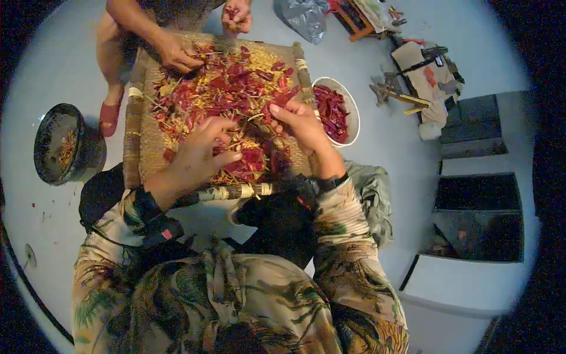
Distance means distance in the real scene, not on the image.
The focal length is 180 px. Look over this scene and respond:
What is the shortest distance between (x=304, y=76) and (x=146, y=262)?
2.261ft

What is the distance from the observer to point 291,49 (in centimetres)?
60.2

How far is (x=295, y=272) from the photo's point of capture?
246mm

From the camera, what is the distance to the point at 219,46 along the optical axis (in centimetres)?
47.9

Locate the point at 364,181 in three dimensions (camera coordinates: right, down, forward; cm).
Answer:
(52.3, 3.7, 92.2)

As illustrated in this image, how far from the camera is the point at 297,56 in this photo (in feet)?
1.969

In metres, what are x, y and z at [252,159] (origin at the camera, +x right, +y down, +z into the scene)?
(-0.050, -0.043, 0.486)

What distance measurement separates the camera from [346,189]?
1.031ft

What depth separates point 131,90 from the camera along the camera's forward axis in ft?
1.009

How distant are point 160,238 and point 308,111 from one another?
0.333m

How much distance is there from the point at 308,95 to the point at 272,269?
0.537 m

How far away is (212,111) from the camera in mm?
444

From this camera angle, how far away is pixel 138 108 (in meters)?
0.327

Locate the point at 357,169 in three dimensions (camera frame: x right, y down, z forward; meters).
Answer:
(0.514, -0.035, 0.991)

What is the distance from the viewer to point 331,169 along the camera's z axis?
1.031ft
